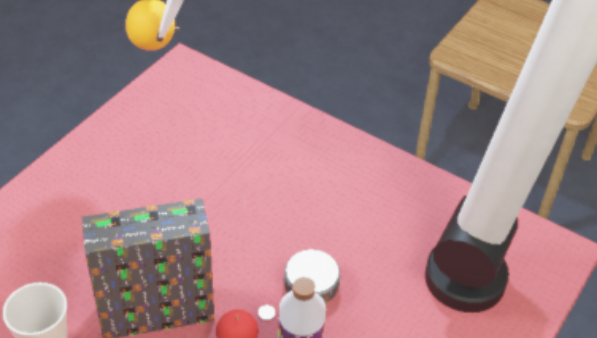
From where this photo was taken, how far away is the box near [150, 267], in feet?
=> Roughly 4.1 feet
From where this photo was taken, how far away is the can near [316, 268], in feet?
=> Roughly 4.6 feet
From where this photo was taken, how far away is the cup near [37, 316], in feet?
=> Roughly 4.3 feet
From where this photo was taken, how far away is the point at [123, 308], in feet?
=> Roughly 4.2 feet
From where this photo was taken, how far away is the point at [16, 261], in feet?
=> Roughly 4.7 feet
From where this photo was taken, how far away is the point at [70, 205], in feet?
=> Roughly 5.0 feet
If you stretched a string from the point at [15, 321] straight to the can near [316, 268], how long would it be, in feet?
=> Roughly 1.4 feet
